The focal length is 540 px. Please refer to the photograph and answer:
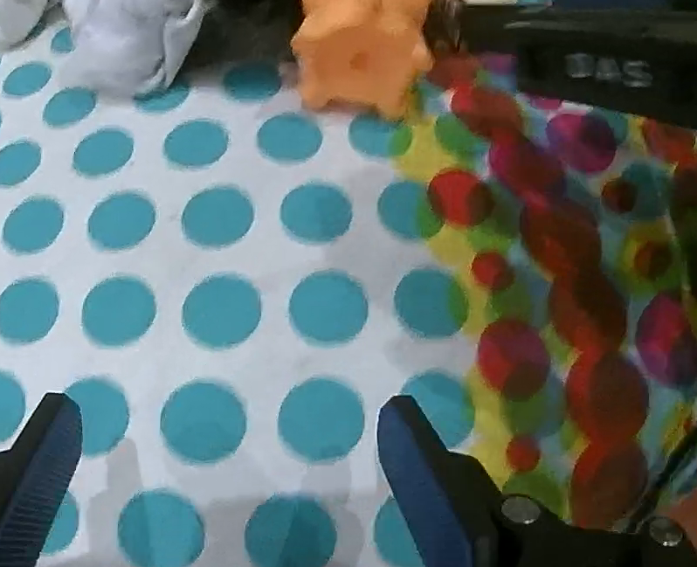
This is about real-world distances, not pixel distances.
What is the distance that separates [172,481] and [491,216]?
13.6cm

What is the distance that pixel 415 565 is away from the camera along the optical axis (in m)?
0.134

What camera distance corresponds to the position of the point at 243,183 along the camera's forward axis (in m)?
0.183

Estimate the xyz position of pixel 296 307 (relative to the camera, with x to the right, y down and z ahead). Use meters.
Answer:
(-0.016, 0.008, 0.164)

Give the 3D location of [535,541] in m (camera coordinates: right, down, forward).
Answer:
(0.031, 0.040, 0.074)

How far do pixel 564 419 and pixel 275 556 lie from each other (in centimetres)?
9.5

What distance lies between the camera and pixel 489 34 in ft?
0.566

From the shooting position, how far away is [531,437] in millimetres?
154

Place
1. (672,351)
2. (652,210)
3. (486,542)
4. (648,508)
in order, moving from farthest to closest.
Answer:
(652,210)
(672,351)
(648,508)
(486,542)

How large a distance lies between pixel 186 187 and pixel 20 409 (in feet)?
0.311

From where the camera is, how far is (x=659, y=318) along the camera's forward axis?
0.173 metres

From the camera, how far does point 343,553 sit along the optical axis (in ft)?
0.440

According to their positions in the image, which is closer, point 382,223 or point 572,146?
point 382,223

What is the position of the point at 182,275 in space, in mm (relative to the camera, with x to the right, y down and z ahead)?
(-52, -2, 165)

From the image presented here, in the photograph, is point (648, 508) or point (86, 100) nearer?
point (648, 508)

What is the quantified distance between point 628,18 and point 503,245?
89 mm

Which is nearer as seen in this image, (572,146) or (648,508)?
(648,508)

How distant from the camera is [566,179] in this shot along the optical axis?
0.199m

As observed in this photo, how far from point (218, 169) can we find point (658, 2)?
184mm

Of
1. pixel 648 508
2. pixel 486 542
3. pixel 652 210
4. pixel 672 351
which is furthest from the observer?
pixel 652 210

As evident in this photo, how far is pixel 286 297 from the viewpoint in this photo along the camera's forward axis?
16.5 cm

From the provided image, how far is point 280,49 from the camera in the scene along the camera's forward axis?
0.199m
